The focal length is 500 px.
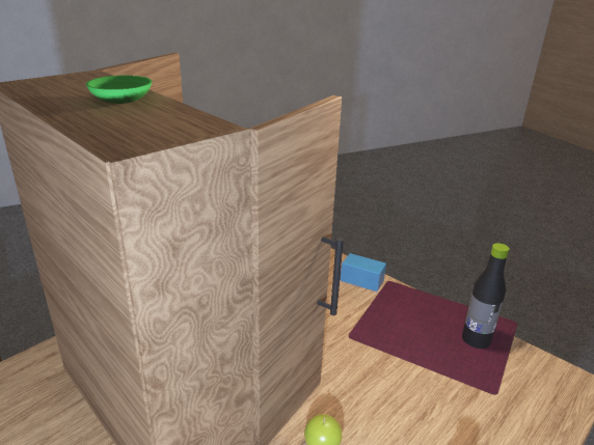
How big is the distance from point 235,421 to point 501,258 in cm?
58.0

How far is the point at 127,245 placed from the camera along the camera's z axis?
0.499 m

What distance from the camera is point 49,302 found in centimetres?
86.6

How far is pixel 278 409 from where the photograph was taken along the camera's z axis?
32.35 inches

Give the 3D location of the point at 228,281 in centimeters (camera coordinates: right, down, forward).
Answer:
(-8.5, 7.4, 62.1)

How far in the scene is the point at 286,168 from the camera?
623 mm

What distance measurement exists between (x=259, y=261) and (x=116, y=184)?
22.4 cm

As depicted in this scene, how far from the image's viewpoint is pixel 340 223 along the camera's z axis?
2.896 m

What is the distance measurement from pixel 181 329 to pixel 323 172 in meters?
0.290

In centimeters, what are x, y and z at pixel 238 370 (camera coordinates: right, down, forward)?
(-8.3, 21.0, 70.2)

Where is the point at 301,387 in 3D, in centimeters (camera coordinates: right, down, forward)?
(0.8, 29.1, 87.8)

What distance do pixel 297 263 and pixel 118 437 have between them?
0.401m

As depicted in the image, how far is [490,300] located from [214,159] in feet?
2.284

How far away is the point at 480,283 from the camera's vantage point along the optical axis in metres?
1.003

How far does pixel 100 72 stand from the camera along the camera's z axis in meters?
0.788

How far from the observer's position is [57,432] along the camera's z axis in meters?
0.835

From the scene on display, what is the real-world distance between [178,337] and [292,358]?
264 mm

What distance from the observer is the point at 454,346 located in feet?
3.465
